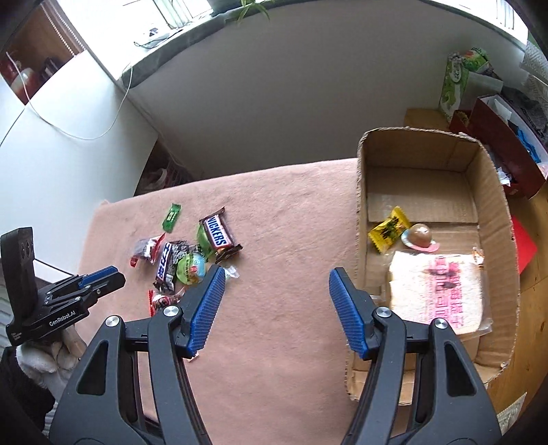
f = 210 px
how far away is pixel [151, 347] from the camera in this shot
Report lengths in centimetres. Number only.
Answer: 5.2
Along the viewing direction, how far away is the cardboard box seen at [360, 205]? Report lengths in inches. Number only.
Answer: 6.7
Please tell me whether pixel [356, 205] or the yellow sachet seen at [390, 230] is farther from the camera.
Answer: pixel [356, 205]
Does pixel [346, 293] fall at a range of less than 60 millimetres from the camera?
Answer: no
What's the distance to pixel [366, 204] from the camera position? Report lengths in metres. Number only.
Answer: 0.218
